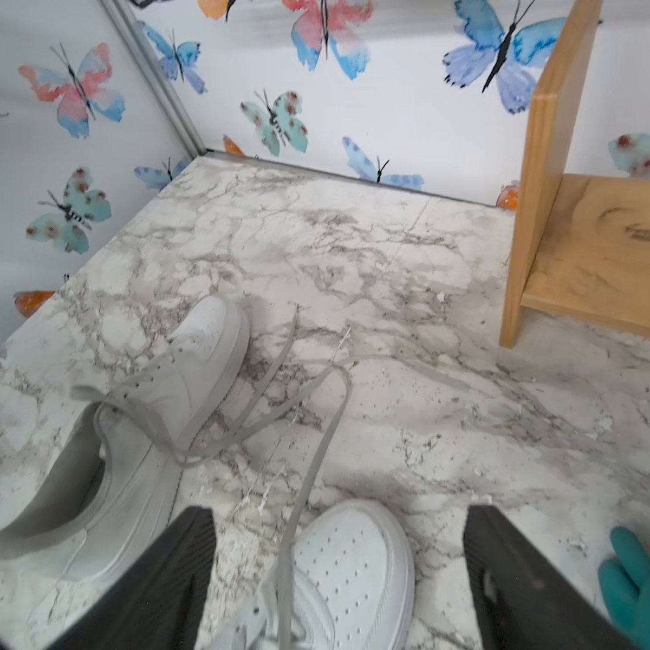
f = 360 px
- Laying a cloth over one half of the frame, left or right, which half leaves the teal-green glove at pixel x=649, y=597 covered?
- Right
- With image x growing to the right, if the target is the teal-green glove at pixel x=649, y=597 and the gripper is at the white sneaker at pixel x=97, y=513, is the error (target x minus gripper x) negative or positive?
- Positive
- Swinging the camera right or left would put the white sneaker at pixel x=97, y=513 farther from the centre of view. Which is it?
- Right
